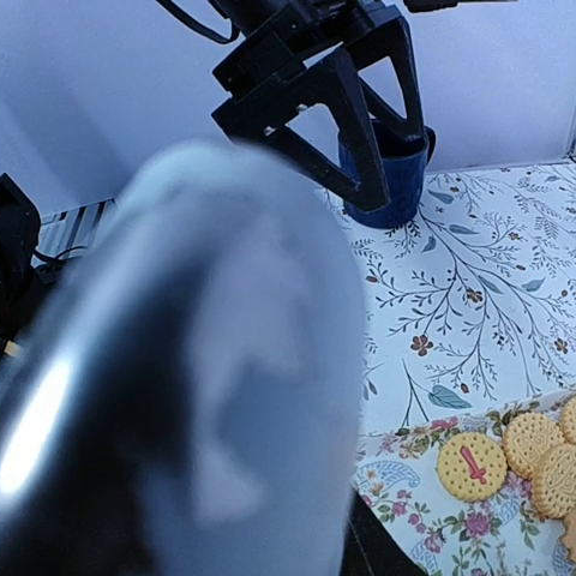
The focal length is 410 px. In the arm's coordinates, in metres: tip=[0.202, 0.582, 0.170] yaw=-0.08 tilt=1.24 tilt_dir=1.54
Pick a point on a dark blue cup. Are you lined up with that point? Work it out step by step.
Dark blue cup: at (409, 179)
Spot straight below the gripper: (296, 562)
Gap right in the image ~ 0.135 m
Gap up in the image ~ 0.287 m
Image right, in the arm's axes = (cos(yaw), sin(yaw)) = (cos(-0.08), sin(-0.08)) = (0.997, -0.080)
Image up, in the arm's axes = (-sin(yaw), cos(yaw)) = (0.080, 0.997)
Move = gap right * image right + gap up * image up = 0.135 * (0.997, -0.080) + 0.287 * (0.080, 0.997) = (0.158, 0.275) m
Target = tip + move = (0.202, 0.582) + (0.158, 0.275) = (0.360, 0.857) m
Length of the move = sqrt(0.158**2 + 0.275**2) = 0.317 m
Lined up (within 0.02 m)? 0.317 >= 0.02, so no
